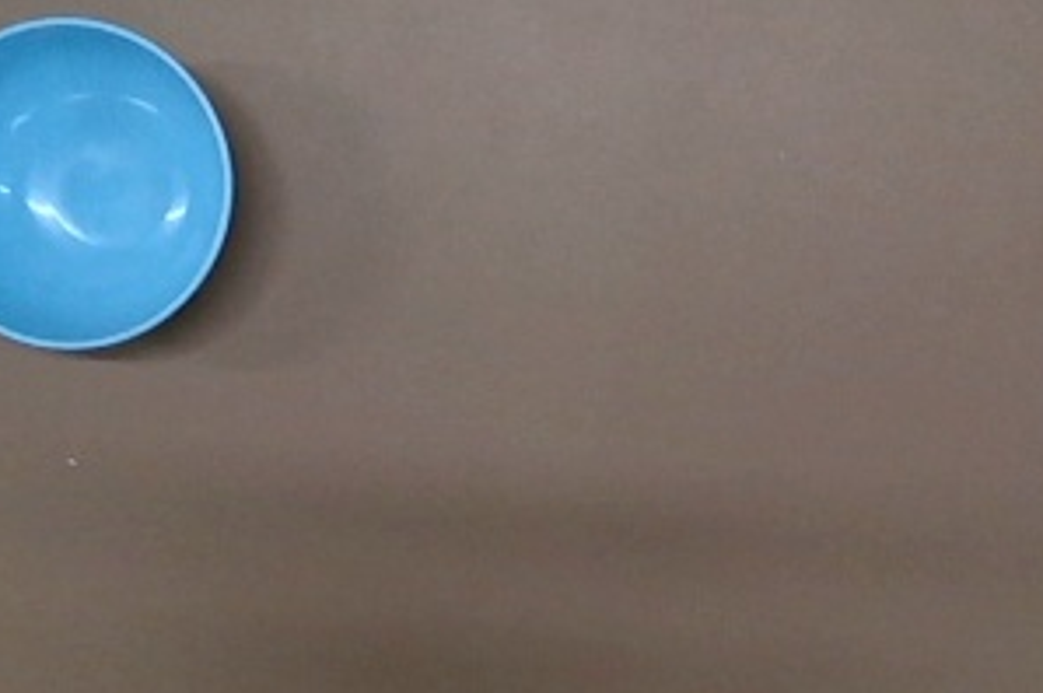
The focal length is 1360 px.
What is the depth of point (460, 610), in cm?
61.0
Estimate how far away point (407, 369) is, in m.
0.60
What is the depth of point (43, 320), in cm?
56.8
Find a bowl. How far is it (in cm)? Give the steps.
Position in the image: (64, 155)
Opposite edges: (68, 19), (68, 348)
Size in pixels = 348 - 19 = 329 px
Actual size ≈ 13.6 cm
Distance from the camera = focal length * actual size / size in pixels = 1360 * 13.6 / 329 = 56.2 cm
